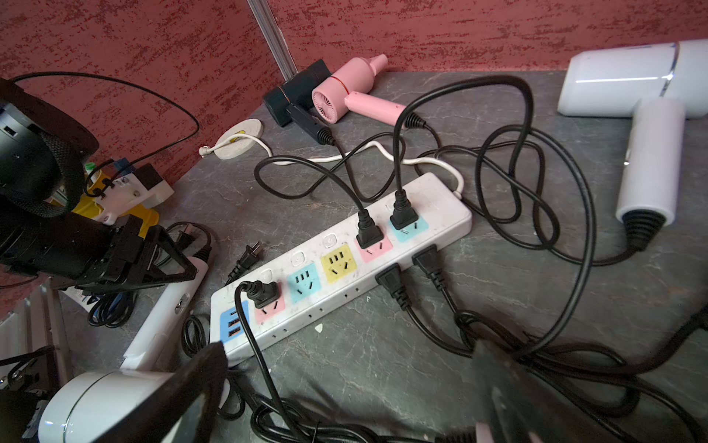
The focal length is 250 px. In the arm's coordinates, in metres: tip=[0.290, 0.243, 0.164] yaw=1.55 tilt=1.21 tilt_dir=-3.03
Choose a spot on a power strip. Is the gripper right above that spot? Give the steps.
Power strip: pixel (323, 272)
Where the gripper would land: (411, 410)
Error right in the image ≈ -0.071 m
Error up in the image ≈ 0.109 m
Image right, in the arm's axes = (cos(yaw), sin(yaw)) = (cos(1.55), sin(1.55)) = (0.021, 1.000)
Image up, in the arm's axes = (-sin(yaw), cos(yaw)) = (-1.000, 0.021)
Move = error right × image right + error up × image up = -0.071 × (0.021, 1.000) + 0.109 × (-1.000, 0.021) = (-0.110, -0.069) m
New position = tip + move = (0.290, 0.243) + (-0.110, -0.069) = (0.180, 0.174) m
Distance to move = √((-0.110)² + (-0.069)²) = 0.130 m
Lined up (within 0.02 m)? 0.130 ≥ 0.02, so no
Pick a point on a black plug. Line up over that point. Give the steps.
Black plug: pixel (389, 275)
Where the gripper would land: (411, 410)
Error right in the image ≈ -0.002 m
Error up in the image ≈ 0.098 m
Image right, in the arm's axes = (cos(yaw), sin(yaw)) = (cos(1.55), sin(1.55)) = (0.021, 1.000)
Image up, in the arm's axes = (-sin(yaw), cos(yaw)) = (-1.000, 0.021)
Move = error right × image right + error up × image up = -0.002 × (0.021, 1.000) + 0.098 × (-1.000, 0.021) = (-0.098, 0.000) m
New position = tip + move = (0.290, 0.243) + (-0.098, 0.000) = (0.192, 0.243) m
Distance to move = √((-0.098)² + 0.000²) = 0.098 m
Already lined up (within 0.02 m)? 0.098 ≥ 0.02, so no
